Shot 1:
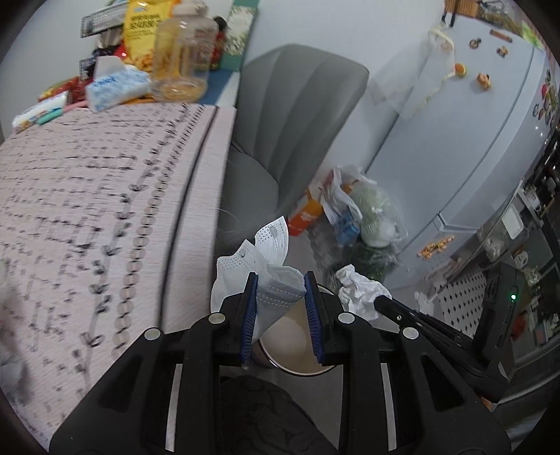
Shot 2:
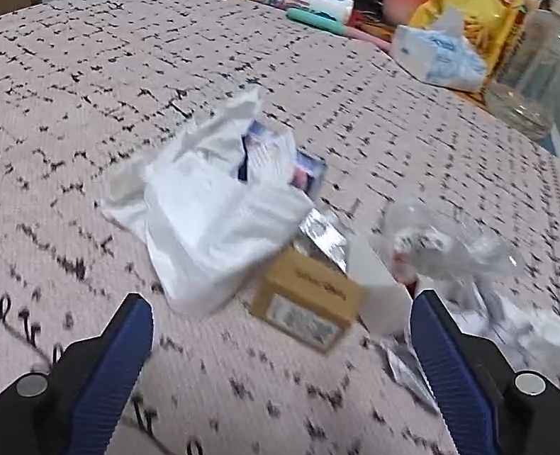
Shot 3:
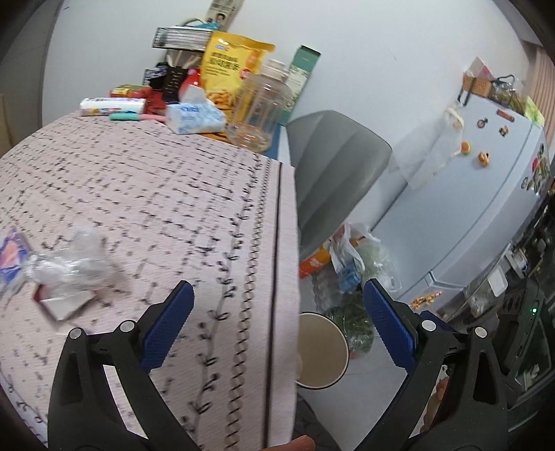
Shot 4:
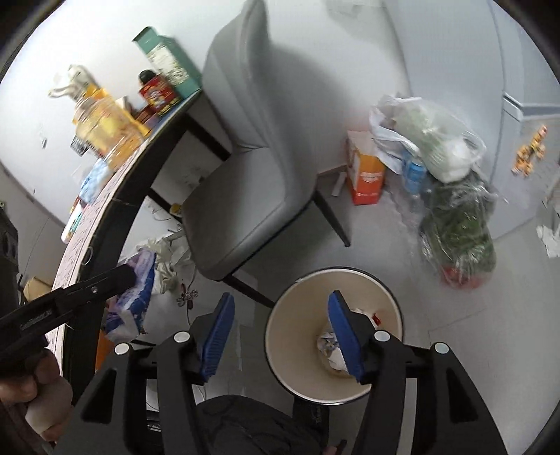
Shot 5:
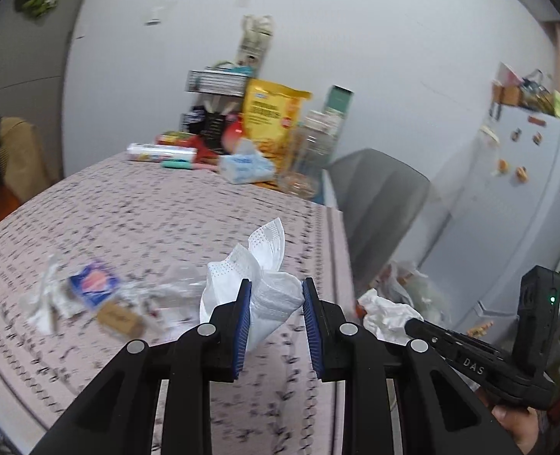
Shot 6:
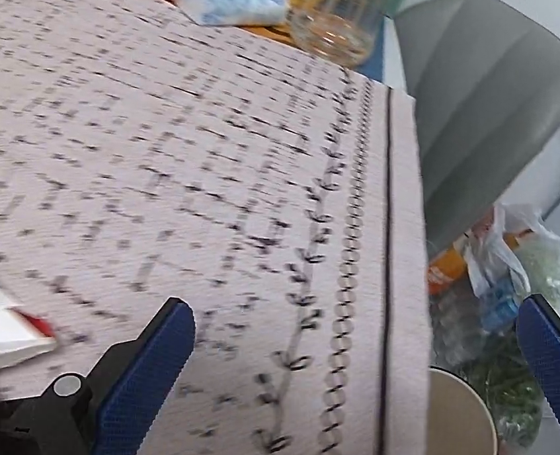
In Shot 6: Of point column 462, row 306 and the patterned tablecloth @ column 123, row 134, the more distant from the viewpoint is point column 462, row 306.
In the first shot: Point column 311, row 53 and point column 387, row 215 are sixty-eight centimetres apart.
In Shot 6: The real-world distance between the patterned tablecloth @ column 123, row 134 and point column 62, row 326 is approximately sixteen centimetres.
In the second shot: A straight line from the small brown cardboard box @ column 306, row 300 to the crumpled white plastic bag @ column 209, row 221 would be six centimetres long.
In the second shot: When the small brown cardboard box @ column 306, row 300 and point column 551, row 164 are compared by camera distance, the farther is point column 551, row 164.
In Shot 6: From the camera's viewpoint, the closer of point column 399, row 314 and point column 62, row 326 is point column 62, row 326.
